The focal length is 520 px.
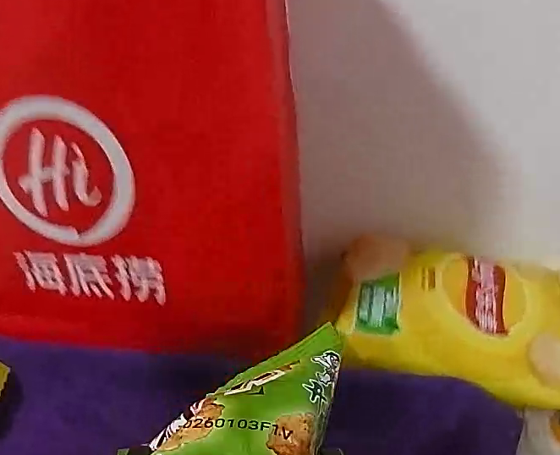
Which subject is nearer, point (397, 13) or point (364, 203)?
point (397, 13)

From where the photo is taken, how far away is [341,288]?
0.329 m

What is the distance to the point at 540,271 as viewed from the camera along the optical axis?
34.3 cm

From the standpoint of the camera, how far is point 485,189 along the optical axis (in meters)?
0.343

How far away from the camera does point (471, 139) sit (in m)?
0.325

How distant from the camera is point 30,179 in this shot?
0.803ft

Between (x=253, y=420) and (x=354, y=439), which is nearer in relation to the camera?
(x=253, y=420)

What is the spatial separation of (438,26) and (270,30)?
0.147m

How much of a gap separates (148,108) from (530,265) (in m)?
0.300

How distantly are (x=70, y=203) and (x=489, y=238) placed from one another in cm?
28.2

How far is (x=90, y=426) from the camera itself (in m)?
0.286

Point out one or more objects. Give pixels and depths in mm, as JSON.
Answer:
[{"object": "red paper bag", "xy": [99, 135], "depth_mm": 226}, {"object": "purple cloth", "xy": [420, 431], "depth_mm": 265}, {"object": "yellow chip bag", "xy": [463, 330], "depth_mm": 300}]

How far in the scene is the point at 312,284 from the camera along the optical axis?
37.3 cm

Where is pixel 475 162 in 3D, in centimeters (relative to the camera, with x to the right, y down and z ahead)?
(13.1, -4.7, 33.3)

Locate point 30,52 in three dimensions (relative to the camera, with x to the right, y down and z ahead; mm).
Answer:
(-106, -82, 203)

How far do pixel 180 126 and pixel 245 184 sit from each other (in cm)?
3.8

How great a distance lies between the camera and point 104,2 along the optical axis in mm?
187

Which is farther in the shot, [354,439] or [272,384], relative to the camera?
[354,439]
